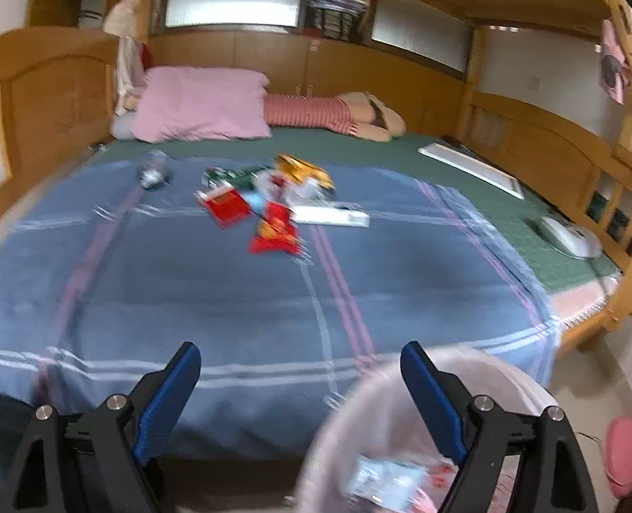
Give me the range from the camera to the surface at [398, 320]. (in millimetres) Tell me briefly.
About 321mm.
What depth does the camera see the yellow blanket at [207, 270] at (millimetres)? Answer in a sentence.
I can't answer that: there isn't a yellow blanket in the photo.
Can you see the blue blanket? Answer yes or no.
Yes.
